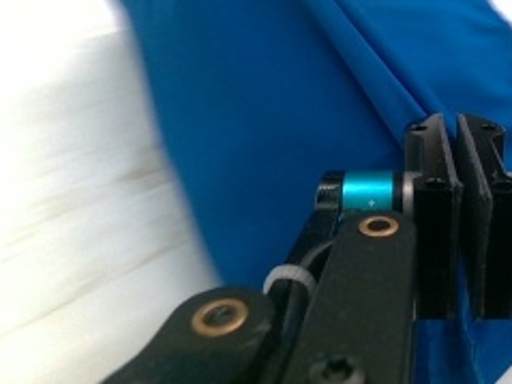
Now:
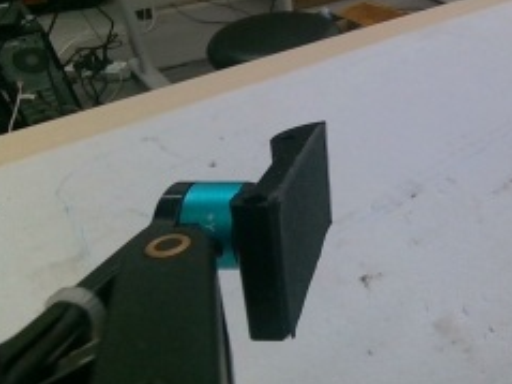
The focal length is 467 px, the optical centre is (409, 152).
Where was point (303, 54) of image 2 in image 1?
out of view
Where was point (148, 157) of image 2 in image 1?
out of view
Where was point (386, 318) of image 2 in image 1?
out of view
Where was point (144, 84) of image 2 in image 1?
out of view
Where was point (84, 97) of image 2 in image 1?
out of view
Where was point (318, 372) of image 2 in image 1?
out of view
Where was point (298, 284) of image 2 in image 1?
on the gripper
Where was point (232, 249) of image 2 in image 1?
on the gripper
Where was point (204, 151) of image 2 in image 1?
out of view
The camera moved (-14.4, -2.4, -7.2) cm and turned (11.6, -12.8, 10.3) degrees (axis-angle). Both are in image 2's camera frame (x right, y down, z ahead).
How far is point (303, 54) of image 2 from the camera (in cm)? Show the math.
Match in image 1: out of view, so can't triangulate
Estimated depth ≈ 48.9 cm
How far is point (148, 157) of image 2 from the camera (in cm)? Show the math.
Match in image 1: out of view, so can't triangulate
Estimated depth ≈ 34.8 cm
